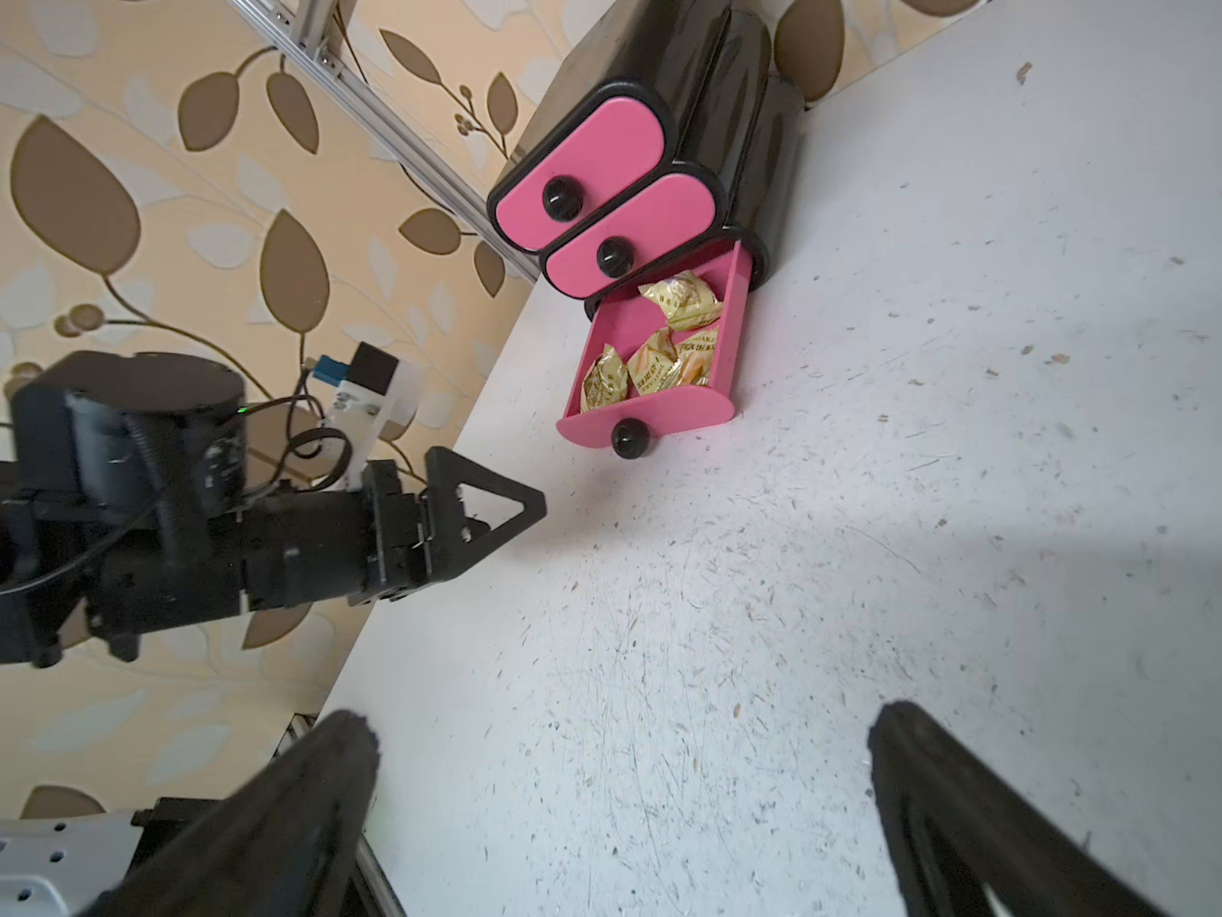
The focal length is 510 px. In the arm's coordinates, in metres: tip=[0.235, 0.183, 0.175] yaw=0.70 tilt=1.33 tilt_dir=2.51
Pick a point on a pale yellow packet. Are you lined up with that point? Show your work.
Pale yellow packet: at (607, 387)
Spot straight below the gripper: (939, 861)
Gap right in the image ≈ -0.132 m
Gap up in the image ≈ 0.323 m
Image right, in the arm's axes = (cos(yaw), sin(yaw)) = (cos(0.70), sin(0.70)) = (0.765, 0.644)
Image up, in the arm's axes = (-sin(yaw), cos(yaw)) = (-0.644, 0.765)
Move = gap right × image right + gap up × image up = -0.132 × (0.765, 0.644) + 0.323 × (-0.644, 0.765) = (-0.309, 0.162) m
Goal = tip + move = (0.235, 0.183) + (-0.309, 0.162) = (-0.074, 0.345) m
Length of the move = √((-0.309)² + 0.162²) = 0.349 m
Lined up (within 0.02 m)? 0.349 ≥ 0.02, so no
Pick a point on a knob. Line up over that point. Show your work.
Knob: at (561, 192)
Spot straight below the gripper: (939, 861)
Gap right in the image ≈ -0.064 m
Gap up in the image ≈ 0.371 m
Image right, in the arm's axes = (cos(yaw), sin(yaw)) = (cos(0.70), sin(0.70)) = (0.765, 0.644)
Image up, in the arm's axes = (-sin(yaw), cos(yaw)) = (-0.644, 0.765)
Move = gap right × image right + gap up × image up = -0.064 × (0.765, 0.644) + 0.371 × (-0.644, 0.765) = (-0.288, 0.243) m
Goal = tip + move = (0.235, 0.183) + (-0.288, 0.243) = (-0.053, 0.426) m
Length of the move = √((-0.288)² + 0.243²) = 0.377 m
Lined up before moving (within 0.02 m)? 0.377 ≥ 0.02, so no
